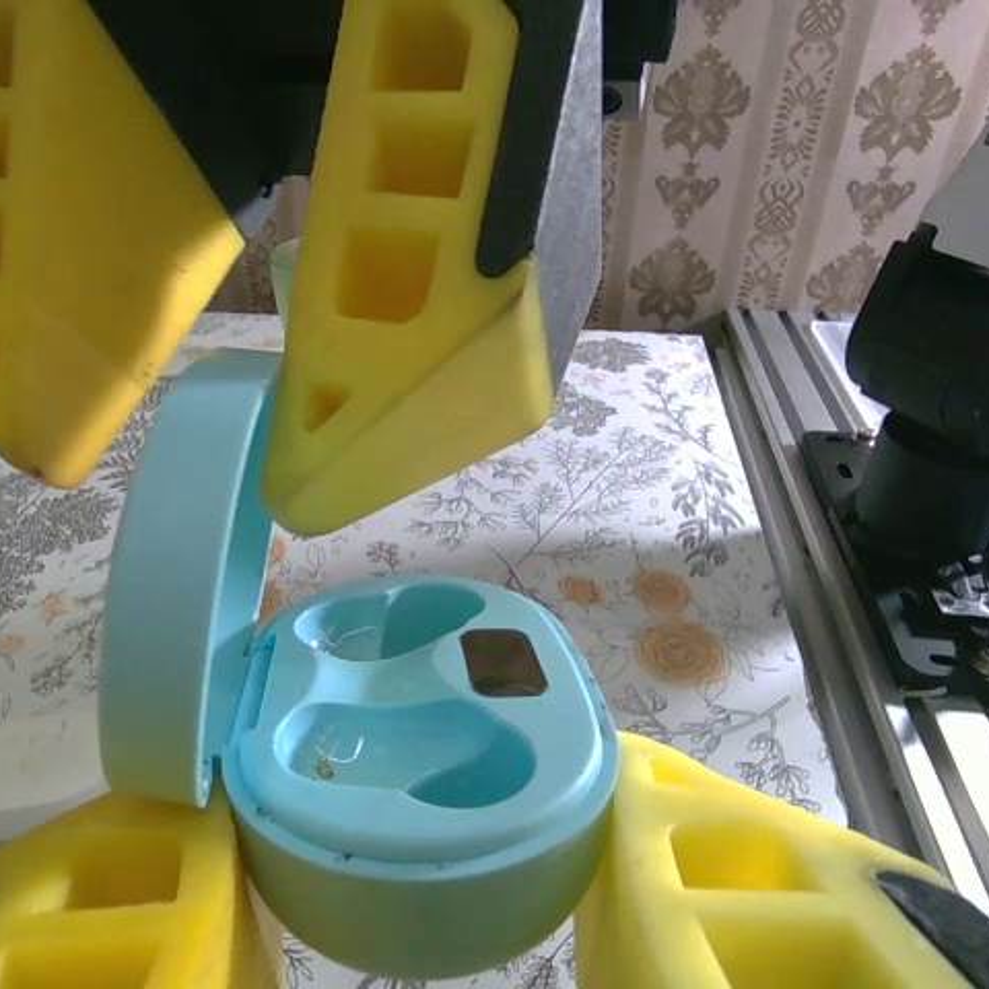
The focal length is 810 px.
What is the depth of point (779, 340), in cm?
60.8
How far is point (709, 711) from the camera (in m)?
0.325
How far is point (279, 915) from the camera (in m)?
0.074
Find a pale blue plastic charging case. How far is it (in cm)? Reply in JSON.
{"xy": [411, 742], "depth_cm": 8.2}
